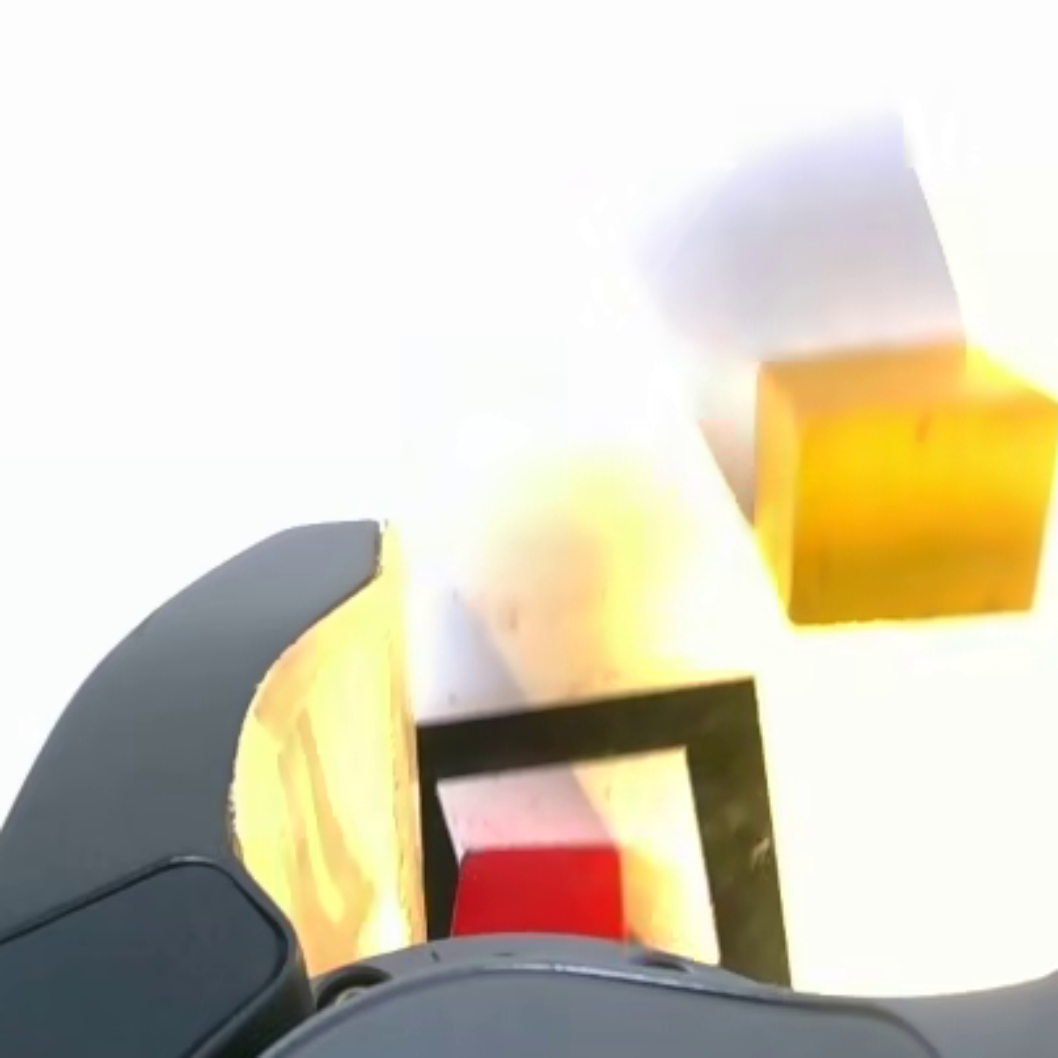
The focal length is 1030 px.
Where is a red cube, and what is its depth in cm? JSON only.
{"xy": [538, 886], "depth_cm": 25.0}
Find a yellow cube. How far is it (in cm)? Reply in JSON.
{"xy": [904, 480], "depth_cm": 16.6}
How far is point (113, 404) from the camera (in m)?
0.223
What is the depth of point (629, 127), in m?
0.183
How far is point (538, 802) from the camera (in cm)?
25.6
